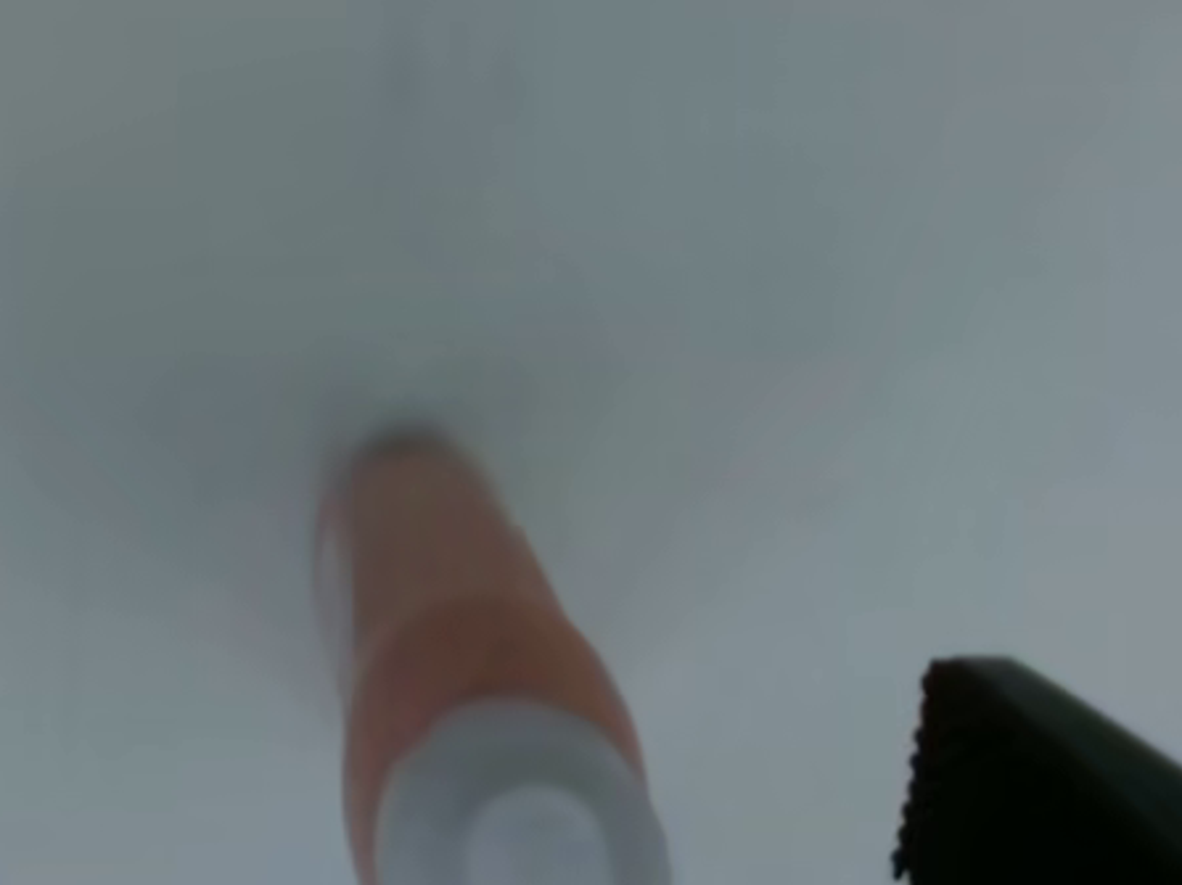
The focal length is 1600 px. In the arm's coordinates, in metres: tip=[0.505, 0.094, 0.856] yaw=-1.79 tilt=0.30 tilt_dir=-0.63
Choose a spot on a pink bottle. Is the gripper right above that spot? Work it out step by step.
Pink bottle: at (466, 698)
Going straight down, the gripper lands at: (280, 418)
Error right in the picture ≈ 0.010 m
Error up in the picture ≈ -0.010 m
Picture right, in the arm's axes = (cos(yaw), sin(yaw)) = (cos(-1.79), sin(-1.79)) = (-0.217, -0.976)
Picture up, in the arm's axes = (-sin(yaw), cos(yaw)) = (0.976, -0.217)
Move = error right · picture right + error up · picture up = 0.010 · (-0.217, -0.976) + (-0.010) · (0.976, -0.217) = (-0.012, -0.008) m
Target = tip + move = (0.505, 0.094) + (-0.012, -0.008) = (0.493, 0.086) m
Length of the move = √((-0.012)² + (-0.008)²) = 0.014 m
Lined up (within 0.02 m)? 0.014 < 0.02, so yes
